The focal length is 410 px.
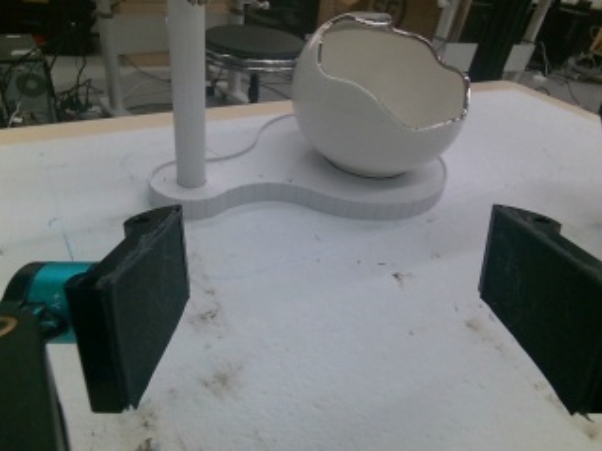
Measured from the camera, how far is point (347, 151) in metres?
0.29

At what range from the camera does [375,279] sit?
252 millimetres

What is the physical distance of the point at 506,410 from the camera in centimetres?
19.1

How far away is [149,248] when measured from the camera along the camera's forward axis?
0.08 meters

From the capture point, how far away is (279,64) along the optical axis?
1.07 meters

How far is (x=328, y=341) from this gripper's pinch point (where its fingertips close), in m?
0.11

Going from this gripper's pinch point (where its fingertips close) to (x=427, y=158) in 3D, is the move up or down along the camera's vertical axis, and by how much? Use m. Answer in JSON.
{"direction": "up", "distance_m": 0.057}

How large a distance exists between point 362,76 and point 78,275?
32.3 cm

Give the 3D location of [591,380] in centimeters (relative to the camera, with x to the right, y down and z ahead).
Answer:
(4.7, 2.5, 6.6)

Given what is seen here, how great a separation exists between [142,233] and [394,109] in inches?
12.40

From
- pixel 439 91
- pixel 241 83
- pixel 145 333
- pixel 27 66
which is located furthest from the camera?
pixel 241 83

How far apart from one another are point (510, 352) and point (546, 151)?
326 millimetres

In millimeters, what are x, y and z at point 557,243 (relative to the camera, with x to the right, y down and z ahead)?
(48, 3, 76)

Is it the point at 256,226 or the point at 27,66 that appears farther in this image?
the point at 27,66

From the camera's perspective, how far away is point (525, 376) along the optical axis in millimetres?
208

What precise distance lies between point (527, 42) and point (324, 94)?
280.0cm

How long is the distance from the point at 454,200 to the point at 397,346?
173 mm

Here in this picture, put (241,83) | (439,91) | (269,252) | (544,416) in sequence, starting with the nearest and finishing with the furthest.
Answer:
(544,416), (269,252), (439,91), (241,83)

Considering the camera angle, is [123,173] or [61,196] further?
[123,173]

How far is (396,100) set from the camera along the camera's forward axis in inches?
14.05

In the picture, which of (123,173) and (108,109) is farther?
(108,109)

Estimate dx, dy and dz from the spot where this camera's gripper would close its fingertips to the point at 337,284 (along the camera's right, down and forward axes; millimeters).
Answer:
(13, 28, 130)

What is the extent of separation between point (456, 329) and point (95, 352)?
203 mm

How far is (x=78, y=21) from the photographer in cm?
228.6

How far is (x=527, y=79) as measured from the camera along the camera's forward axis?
3.14 meters

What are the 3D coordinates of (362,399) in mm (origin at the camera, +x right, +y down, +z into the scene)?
(28, 80, 186)

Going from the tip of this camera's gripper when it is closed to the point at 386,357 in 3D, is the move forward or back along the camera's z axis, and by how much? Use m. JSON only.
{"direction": "forward", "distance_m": 0.093}
